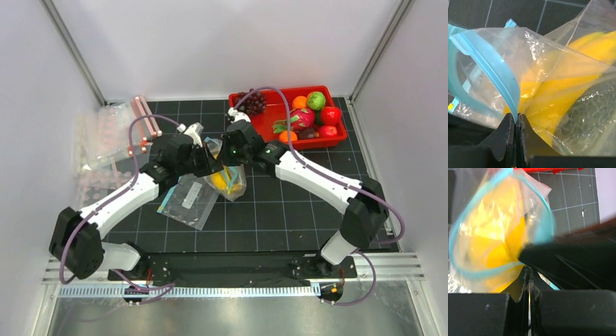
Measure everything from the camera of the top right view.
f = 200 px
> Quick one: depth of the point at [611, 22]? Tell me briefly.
It's roughly 29.7 centimeters from the lens.
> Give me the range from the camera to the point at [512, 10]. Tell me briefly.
It's about 35.5 centimeters away.
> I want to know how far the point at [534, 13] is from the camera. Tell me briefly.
34.1 centimeters.
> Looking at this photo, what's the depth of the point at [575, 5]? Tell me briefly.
About 31.6 centimeters from the camera.
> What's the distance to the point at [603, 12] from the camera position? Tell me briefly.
That's 30.1 centimeters.
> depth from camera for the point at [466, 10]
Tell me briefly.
It's roughly 39.0 centimeters from the lens.
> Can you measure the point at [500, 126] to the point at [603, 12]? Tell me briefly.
About 26.0 centimeters apart.
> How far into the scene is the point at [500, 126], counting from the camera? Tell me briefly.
Approximately 11.0 centimeters.
